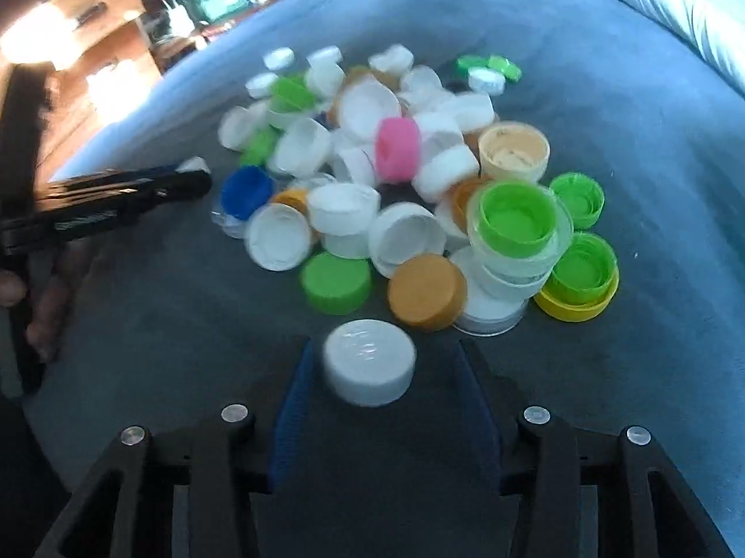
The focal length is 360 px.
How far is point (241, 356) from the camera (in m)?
0.143
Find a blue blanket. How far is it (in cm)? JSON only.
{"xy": [386, 513], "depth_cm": 10.1}
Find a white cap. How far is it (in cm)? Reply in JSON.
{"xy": [370, 358], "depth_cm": 11.3}
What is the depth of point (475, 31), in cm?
34.2
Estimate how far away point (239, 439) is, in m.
0.069
